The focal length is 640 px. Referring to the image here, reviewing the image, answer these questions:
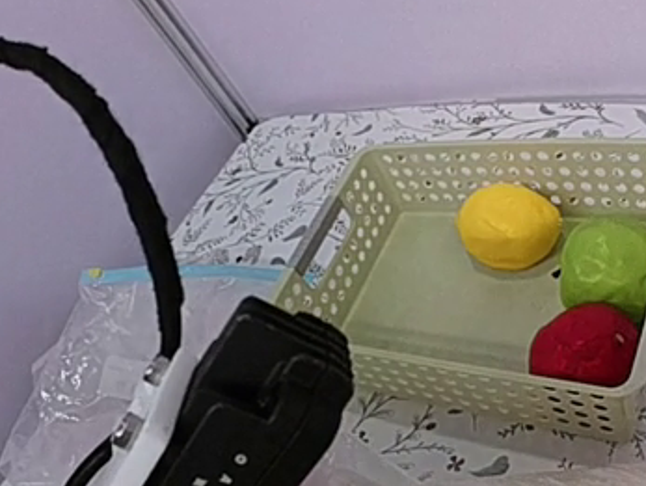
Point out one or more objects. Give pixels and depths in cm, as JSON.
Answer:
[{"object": "green fruit", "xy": [609, 263], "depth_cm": 38.1}, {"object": "lemon", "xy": [509, 224], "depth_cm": 46.8}, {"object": "red apple", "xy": [585, 345], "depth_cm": 34.6}]

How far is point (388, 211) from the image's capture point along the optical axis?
1.979ft

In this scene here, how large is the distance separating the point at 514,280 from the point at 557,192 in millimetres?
81

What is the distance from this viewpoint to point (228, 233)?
0.760 meters

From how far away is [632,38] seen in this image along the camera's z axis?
0.542 m

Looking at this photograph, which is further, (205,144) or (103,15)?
(205,144)

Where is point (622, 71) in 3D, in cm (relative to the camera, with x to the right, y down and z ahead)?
(30.0, -17.7, 57.7)

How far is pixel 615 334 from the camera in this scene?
13.59 inches

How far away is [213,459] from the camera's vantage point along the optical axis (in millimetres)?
101

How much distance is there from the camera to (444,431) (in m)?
0.438

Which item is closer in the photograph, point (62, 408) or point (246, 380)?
point (246, 380)

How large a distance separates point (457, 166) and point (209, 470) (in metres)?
0.468

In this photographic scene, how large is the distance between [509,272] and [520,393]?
15.2cm

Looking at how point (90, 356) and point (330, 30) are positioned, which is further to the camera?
point (330, 30)

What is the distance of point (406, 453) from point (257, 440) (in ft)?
1.208

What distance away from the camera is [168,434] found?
10.3cm

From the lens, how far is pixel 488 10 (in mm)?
608

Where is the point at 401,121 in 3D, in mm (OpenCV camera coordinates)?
(92, -143, 741)
